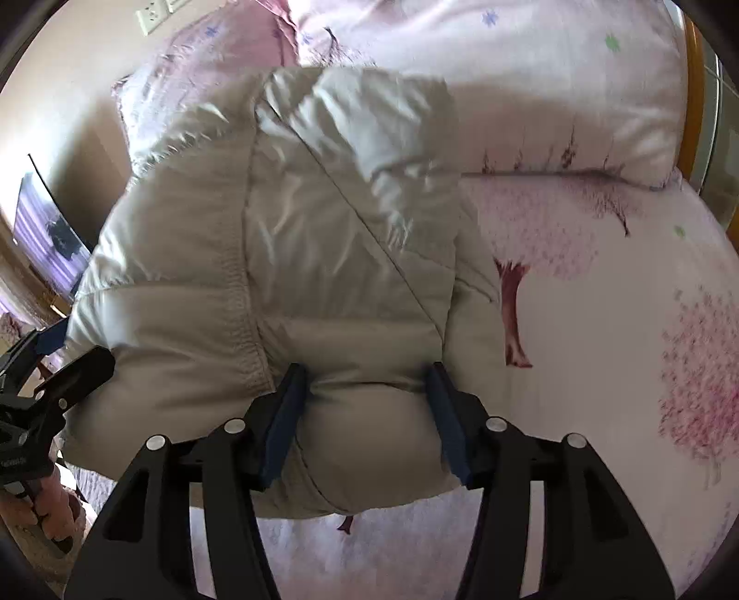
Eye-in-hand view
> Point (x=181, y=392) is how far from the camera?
86 mm or so.
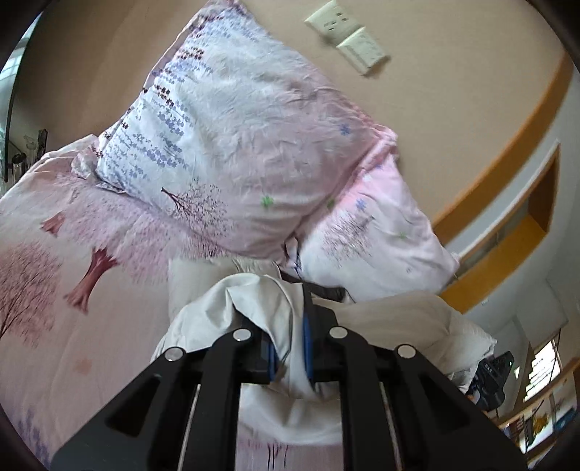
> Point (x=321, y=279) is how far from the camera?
502 mm or so.
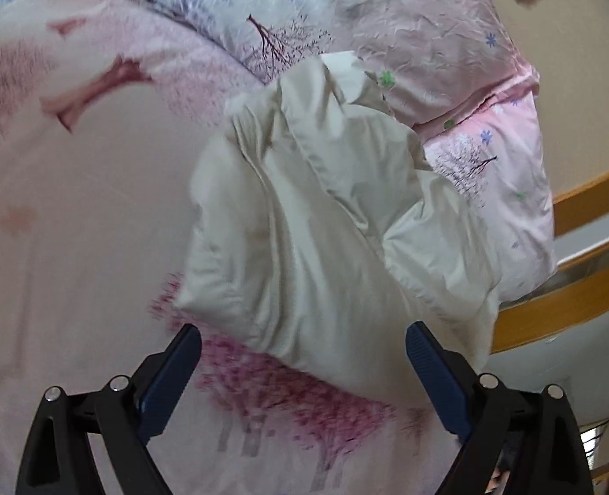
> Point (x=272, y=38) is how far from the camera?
225 mm or so.
